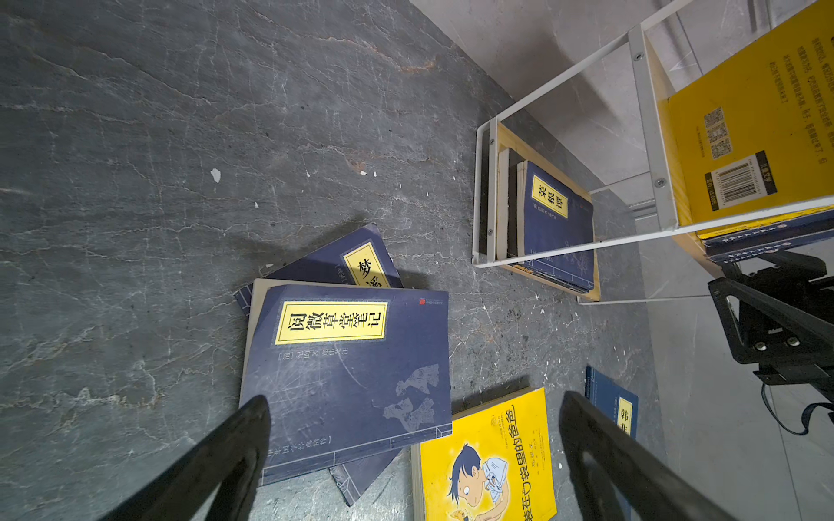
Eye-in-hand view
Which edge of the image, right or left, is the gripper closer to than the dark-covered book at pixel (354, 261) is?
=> Right.
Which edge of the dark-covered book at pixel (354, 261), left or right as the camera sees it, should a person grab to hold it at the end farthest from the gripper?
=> Left.
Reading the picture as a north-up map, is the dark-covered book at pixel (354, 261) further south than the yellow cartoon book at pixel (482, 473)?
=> No.
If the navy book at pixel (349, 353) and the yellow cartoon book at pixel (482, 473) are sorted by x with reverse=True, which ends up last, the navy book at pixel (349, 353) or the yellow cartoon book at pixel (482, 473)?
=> The navy book.
